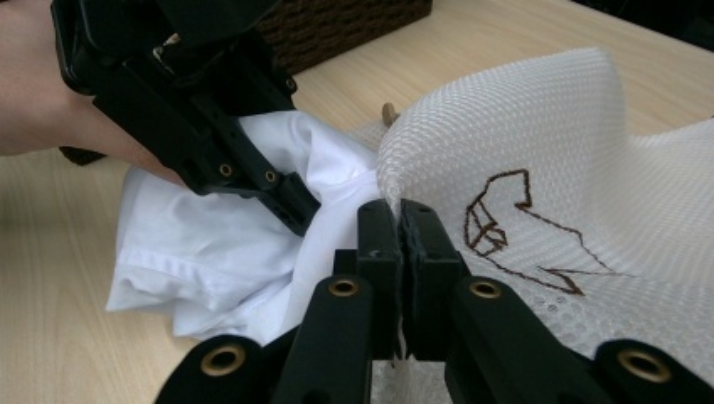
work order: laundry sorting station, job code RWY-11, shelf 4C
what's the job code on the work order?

the job code is RWY-11.

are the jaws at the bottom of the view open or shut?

closed, or very nearly

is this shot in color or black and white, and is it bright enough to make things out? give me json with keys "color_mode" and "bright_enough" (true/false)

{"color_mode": "color", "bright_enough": true}

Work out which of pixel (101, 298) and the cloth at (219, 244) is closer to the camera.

The cloth at (219, 244)

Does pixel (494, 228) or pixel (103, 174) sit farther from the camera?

Pixel (103, 174)

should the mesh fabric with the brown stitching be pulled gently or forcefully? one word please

gently

